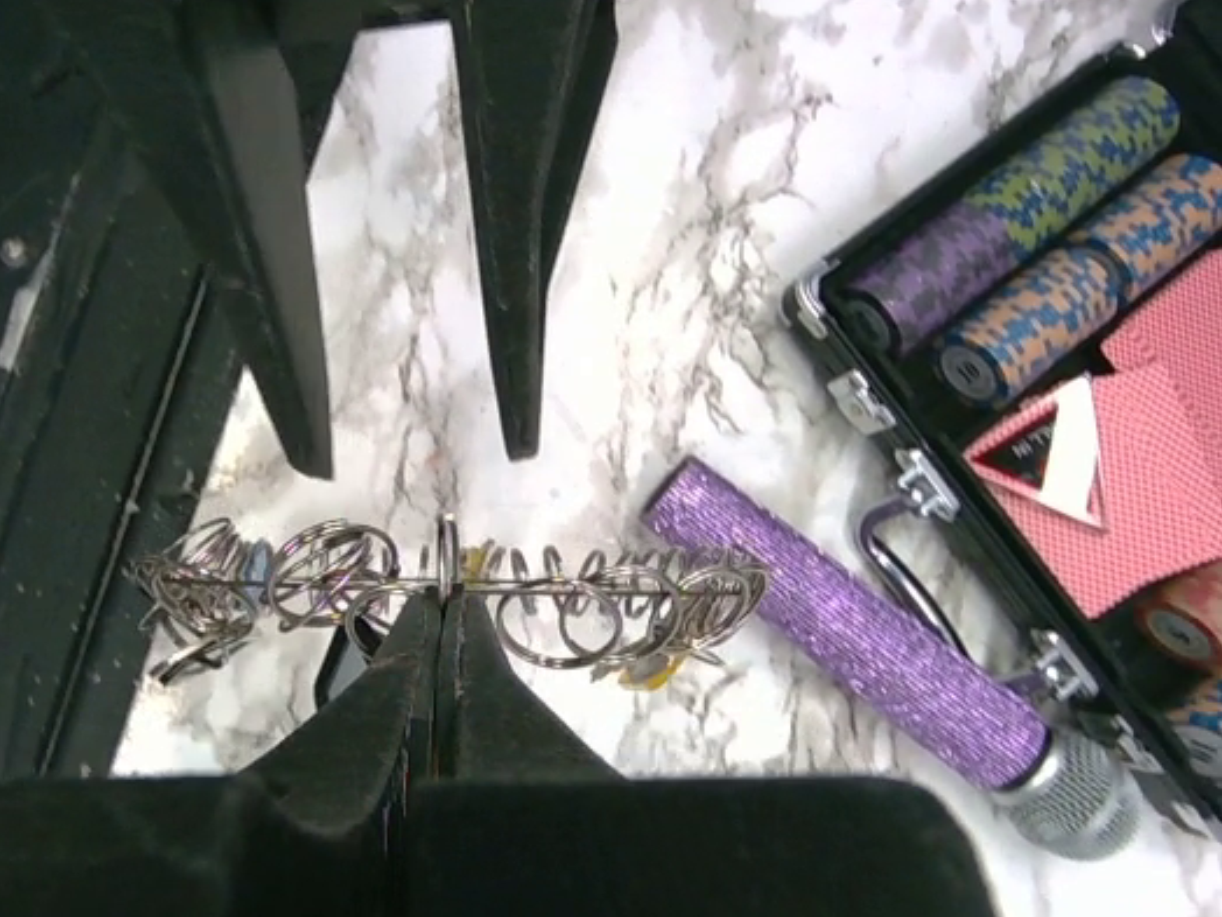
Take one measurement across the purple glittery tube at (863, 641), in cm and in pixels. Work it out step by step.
Actual size ≈ 18.7 cm
Opposite edges: (660, 488), (1031, 767)
Size in pixels = √((1031 - 660)² + (767 - 488)²) = 464 px
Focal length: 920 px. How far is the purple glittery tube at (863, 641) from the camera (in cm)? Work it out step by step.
Depth = focal length · actual size / size in pixels = 920 · 18.7 / 464 = 37.1 cm
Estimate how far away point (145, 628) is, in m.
0.384
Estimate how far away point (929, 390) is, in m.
0.412
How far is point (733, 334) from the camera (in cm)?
41.8
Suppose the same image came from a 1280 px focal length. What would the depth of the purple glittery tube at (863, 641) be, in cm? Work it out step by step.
Depth = focal length · actual size / size in pixels = 1280 · 18.7 / 464 = 51.6 cm
